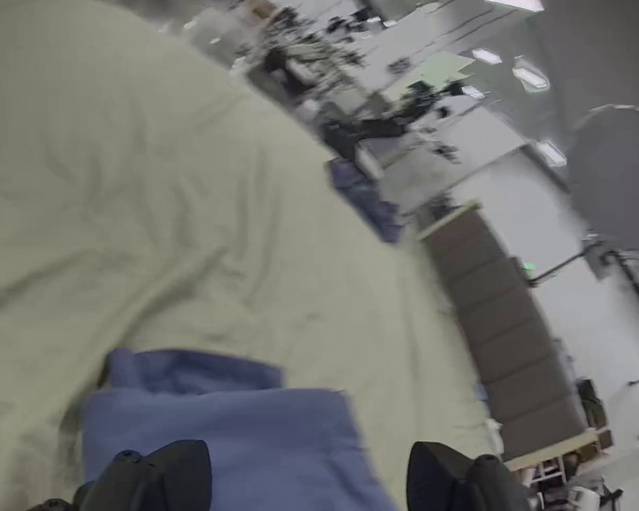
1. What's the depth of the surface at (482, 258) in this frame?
48.5 in, roughly.
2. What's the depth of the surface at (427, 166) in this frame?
128.8 in, roughly.
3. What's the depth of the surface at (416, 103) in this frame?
98.9 in, roughly.
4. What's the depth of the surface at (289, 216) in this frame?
19.9 in, roughly.
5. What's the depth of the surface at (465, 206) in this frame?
55.9 in, roughly.
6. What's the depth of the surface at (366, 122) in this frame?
106.2 in, roughly.
